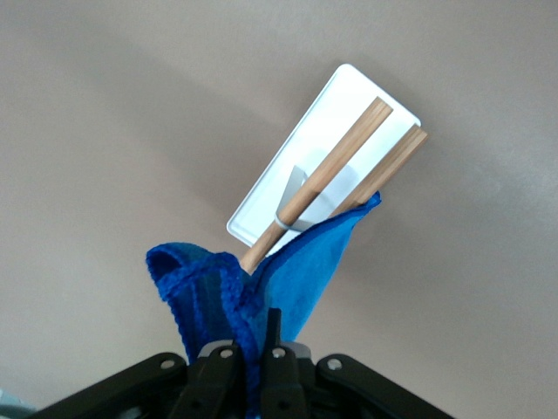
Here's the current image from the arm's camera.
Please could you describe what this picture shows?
A black gripper is at a bunched blue cloth, with two wooden sticks and a white rectangular object just beyond it, against a plain greyish-beige surface.
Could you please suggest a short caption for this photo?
Gripper with cloth and wooden sticks
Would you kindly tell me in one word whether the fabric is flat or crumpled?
Crumpled
Not the pixel distance, the real one: how far is the towel at pixel [301, 266] from the bars at pixel [344, 161] in cm?
Approx. 9.7 cm.
Which sits closer to the camera, the point at [192, 209] or the towel at pixel [301, 266], in this frame?
The towel at pixel [301, 266].
From the camera's point of view, which is nearer: the bars at pixel [344, 161] or the point at [35, 183]?
The bars at pixel [344, 161].
Need to know if the point at [481, 104] is further from the camera than the point at [348, 372]. True or false?
True.
